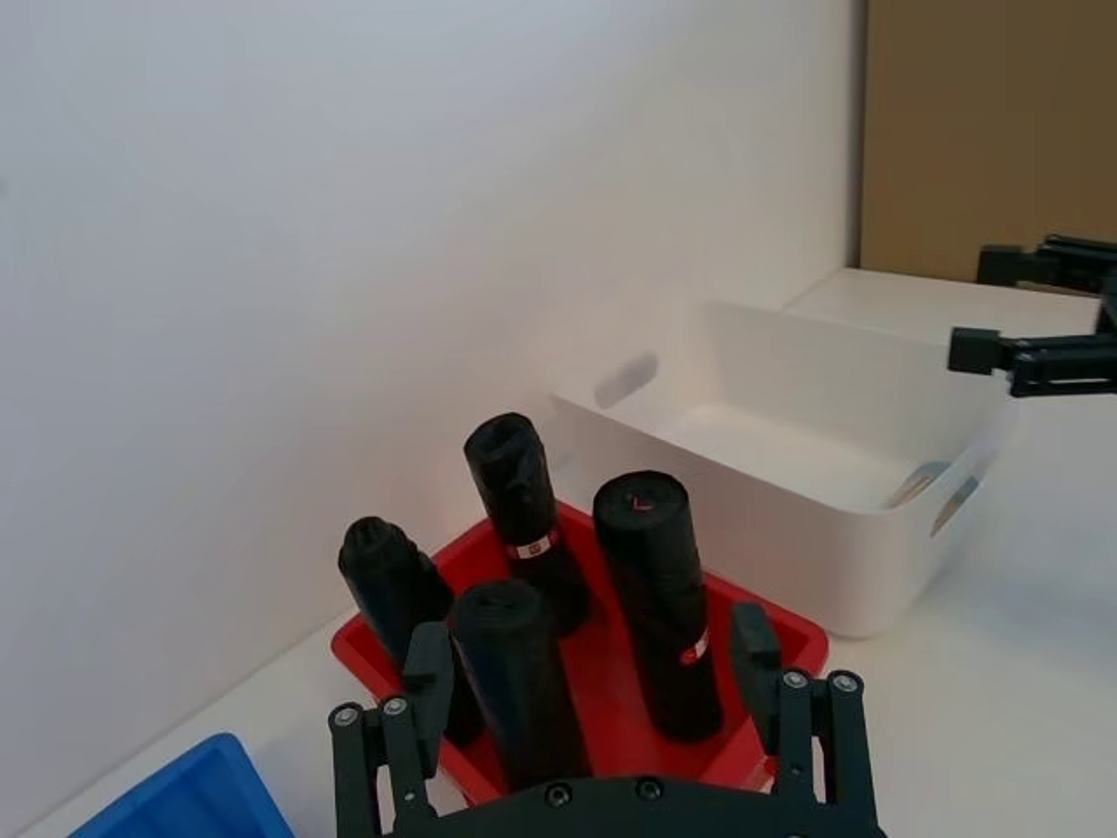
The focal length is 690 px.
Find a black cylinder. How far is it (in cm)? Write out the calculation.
Location: (641, 510)
Opposite edges: (625, 613), (704, 599)
Span in the image = sqrt((704 - 625)^2 + (613 - 599)^2) = 80 px
True span: about 4.0 cm
Distance from the camera = focal length * true span / span in the image = 690 * 4.0 / 80 = 34.5 cm
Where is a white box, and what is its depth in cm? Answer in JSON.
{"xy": [793, 423], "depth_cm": 60.9}
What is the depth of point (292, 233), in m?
0.442
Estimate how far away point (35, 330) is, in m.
0.366
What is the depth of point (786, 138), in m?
0.773
